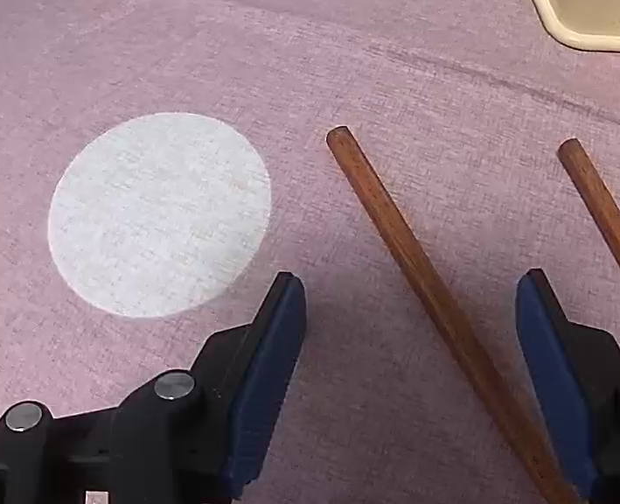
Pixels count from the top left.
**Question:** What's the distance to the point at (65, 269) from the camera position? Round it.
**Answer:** It's roughly 14 cm from the lens.

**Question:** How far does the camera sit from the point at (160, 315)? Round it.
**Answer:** 14 cm, roughly.

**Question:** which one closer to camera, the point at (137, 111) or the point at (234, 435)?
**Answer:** Pretty sure it's the point at (234, 435).

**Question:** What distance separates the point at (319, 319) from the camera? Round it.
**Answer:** That's 13 cm.

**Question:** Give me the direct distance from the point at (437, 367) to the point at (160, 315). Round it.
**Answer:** Estimated: 7 cm.

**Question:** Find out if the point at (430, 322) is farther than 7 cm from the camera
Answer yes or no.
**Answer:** Yes

